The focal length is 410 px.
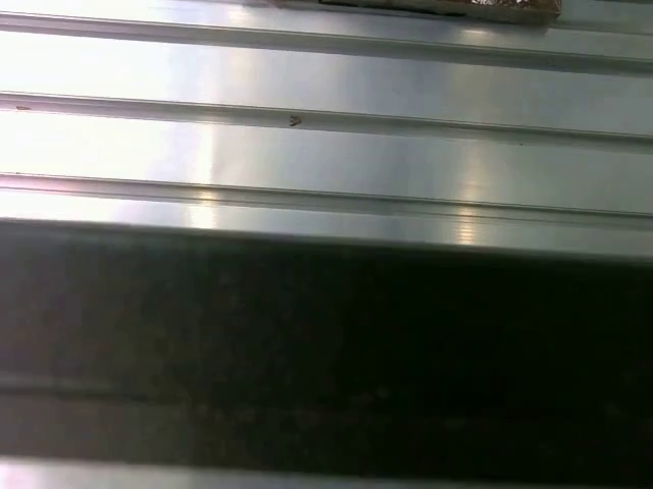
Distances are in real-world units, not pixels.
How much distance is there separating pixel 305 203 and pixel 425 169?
0.06 m

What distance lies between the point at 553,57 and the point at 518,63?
0.059ft

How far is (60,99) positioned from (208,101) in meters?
0.07

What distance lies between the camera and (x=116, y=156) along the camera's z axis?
0.647 ft

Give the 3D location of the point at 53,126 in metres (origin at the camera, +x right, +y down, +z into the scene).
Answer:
(-0.133, -0.060, 0.197)

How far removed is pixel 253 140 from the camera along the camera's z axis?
20.1cm

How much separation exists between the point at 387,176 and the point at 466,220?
45mm

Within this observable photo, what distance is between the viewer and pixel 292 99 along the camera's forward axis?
20.1 cm

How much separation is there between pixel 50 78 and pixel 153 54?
0.169 feet

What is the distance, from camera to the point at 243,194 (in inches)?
7.89

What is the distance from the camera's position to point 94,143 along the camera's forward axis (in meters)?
0.20

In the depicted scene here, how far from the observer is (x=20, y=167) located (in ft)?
0.64

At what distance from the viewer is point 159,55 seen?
199mm

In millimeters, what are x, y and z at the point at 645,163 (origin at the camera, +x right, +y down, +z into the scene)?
(165, -44, 205)

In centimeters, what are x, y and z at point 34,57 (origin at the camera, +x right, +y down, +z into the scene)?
(-14.2, -9.4, 19.7)

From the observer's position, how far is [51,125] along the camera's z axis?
19.7 cm

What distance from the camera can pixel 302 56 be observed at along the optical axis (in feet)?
0.66

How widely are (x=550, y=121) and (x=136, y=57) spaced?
0.21m
